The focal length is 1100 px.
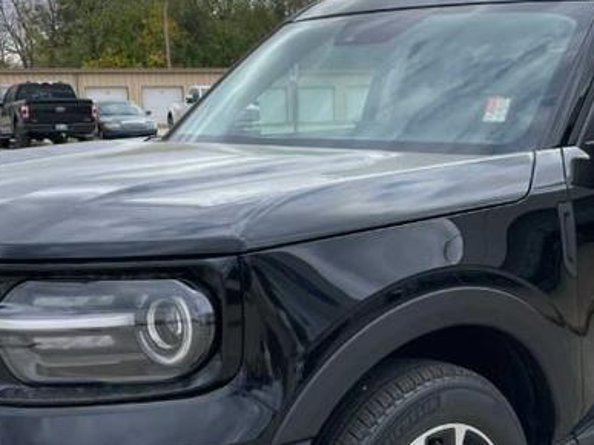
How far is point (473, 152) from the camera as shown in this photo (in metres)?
3.01

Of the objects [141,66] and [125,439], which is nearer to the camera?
[125,439]

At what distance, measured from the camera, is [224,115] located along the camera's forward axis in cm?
404

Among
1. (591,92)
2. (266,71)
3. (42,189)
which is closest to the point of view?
(42,189)

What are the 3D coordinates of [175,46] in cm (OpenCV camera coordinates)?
(-675, -985, 6363)

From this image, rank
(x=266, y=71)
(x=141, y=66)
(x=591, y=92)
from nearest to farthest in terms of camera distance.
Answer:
1. (x=591, y=92)
2. (x=266, y=71)
3. (x=141, y=66)

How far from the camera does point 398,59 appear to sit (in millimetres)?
3557

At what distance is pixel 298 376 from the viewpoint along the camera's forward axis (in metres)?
2.26

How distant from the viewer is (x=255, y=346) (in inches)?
87.3

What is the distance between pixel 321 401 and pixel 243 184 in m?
0.58

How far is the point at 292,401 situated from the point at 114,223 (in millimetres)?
516

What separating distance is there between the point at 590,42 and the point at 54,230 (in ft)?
5.61

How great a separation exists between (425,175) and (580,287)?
22.6 inches

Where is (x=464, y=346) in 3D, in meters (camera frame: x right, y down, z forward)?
(0.43, 0.32, 2.79)

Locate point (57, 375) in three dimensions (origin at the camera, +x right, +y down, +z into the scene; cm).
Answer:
(-48, 31, 224)

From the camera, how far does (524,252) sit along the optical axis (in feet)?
9.01

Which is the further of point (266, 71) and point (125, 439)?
point (266, 71)

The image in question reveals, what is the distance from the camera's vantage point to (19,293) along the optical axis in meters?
2.27

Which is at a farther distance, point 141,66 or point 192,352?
point 141,66

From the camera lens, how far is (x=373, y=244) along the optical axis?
7.97 feet

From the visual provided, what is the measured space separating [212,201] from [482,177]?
0.73m

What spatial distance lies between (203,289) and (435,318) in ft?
1.91

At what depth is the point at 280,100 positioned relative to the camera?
3.87 metres
